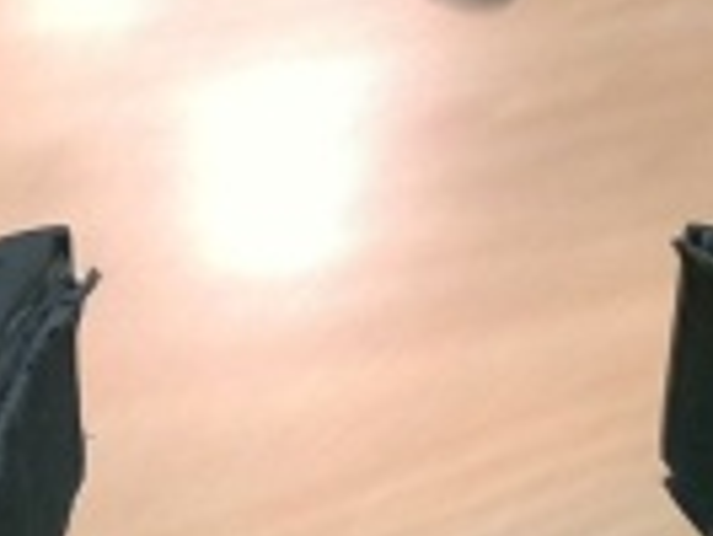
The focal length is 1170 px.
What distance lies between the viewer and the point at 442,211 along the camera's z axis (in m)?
0.421

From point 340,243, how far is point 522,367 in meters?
0.074

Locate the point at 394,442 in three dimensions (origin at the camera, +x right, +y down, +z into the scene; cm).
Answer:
(1.0, 4.9, 33.1)

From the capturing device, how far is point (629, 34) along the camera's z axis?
566 millimetres

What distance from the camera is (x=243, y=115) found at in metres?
0.445

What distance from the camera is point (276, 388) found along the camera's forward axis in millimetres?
337

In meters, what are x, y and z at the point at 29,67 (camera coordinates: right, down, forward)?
(-0.128, -0.078, 0.442)

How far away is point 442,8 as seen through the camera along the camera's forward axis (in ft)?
1.803

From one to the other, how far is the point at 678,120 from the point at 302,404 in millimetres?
253

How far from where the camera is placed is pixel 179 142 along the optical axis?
422 millimetres

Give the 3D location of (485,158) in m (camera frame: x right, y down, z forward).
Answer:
(0.048, -0.043, 0.454)

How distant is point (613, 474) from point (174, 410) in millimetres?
126

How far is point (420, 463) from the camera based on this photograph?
1.074 ft

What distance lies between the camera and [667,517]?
33.0 centimetres

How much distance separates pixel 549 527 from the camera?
1.047 feet
